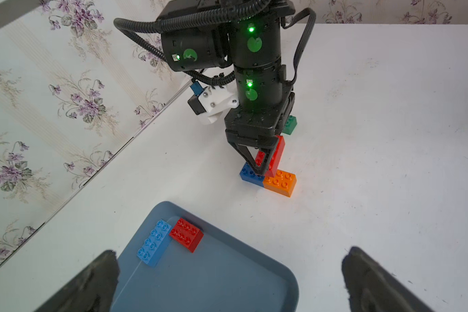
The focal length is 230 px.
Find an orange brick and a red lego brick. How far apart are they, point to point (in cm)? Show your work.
Orange brick: at (281, 183), depth ≈ 38.2 cm
Red lego brick: at (185, 232), depth ≈ 38.1 cm
Difference in the image plane ≈ 17.6 cm
Depth difference = 38.2 − 38.1 = 0.1 cm
Total distance = √(difference in the image plane² + depth difference²) = √(17.6² + 0.1²) = 17.6 cm
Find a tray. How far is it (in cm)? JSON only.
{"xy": [206, 292], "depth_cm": 33.0}
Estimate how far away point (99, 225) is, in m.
0.483
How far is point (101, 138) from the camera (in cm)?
62.9
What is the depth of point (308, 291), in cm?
29.2
